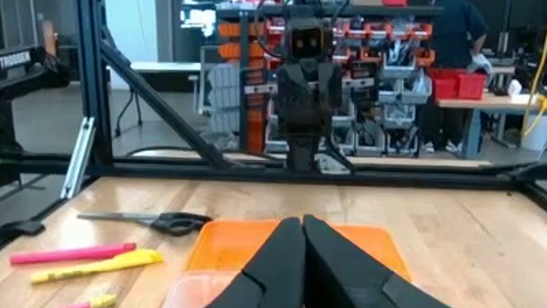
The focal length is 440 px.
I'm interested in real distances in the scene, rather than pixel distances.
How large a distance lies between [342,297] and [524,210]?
701mm

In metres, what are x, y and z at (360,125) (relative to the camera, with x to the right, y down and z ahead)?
(0.484, -0.160, 2.502)

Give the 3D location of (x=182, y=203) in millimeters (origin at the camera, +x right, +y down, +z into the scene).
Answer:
(-139, 75, 670)

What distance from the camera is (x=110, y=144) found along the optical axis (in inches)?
31.09

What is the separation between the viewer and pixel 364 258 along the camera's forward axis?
0.265 feet

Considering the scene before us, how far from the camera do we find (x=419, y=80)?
2.34 metres

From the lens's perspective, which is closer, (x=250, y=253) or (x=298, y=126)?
(x=250, y=253)

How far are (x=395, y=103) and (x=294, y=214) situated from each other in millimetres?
1851

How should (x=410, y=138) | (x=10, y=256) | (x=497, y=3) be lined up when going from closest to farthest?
1. (x=10, y=256)
2. (x=410, y=138)
3. (x=497, y=3)

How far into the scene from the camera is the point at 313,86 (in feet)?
1.91

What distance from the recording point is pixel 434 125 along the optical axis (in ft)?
8.46

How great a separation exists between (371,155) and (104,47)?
178.4 centimetres

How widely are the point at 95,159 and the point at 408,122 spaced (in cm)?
192.8

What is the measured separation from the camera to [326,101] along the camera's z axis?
573 mm

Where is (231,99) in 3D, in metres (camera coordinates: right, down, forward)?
(-0.278, -0.361, 2.929)

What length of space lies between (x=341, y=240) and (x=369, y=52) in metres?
2.41

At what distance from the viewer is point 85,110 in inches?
29.69

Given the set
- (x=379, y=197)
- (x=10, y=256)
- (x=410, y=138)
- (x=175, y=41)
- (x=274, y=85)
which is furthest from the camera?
(x=175, y=41)

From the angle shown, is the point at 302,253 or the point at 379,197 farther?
the point at 379,197

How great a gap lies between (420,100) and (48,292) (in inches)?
85.57

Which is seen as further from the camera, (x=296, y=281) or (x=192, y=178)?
(x=192, y=178)

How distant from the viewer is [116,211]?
0.64 meters

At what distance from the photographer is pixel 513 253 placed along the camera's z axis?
21.02 inches
